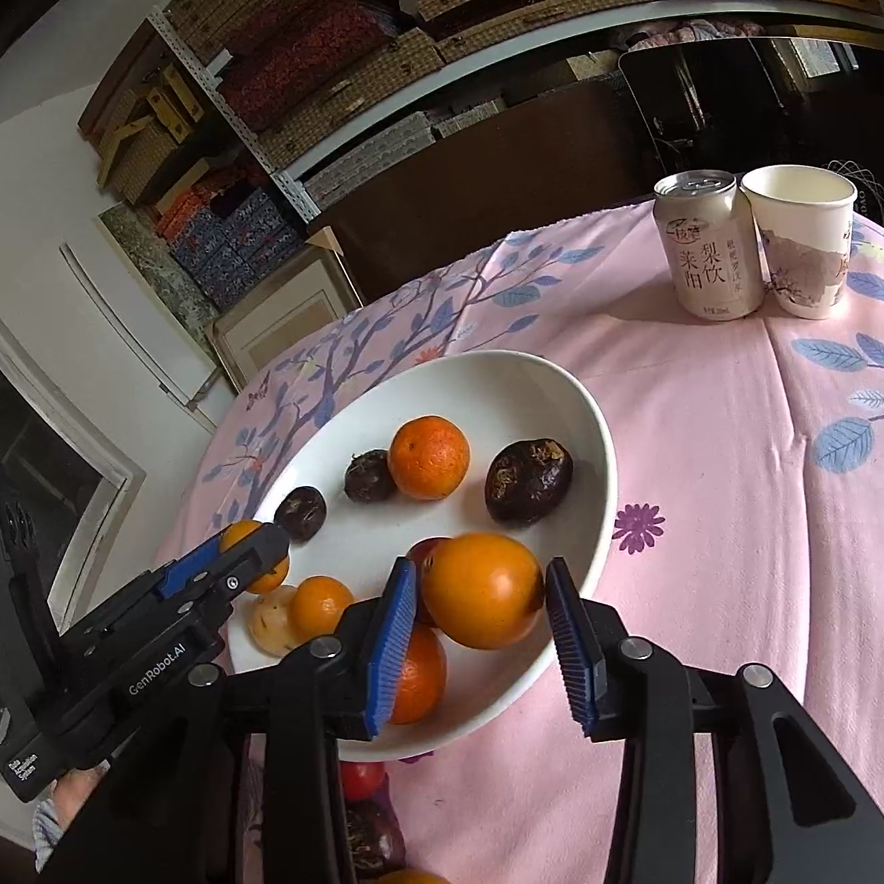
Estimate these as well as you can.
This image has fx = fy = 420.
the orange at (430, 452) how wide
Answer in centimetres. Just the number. 4.3
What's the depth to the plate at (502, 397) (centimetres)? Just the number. 25.7
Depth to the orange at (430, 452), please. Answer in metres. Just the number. 0.218
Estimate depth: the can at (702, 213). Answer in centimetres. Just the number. 17.9
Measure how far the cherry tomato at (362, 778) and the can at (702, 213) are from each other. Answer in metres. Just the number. 0.332
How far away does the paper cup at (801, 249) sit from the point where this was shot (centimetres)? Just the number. 15.7
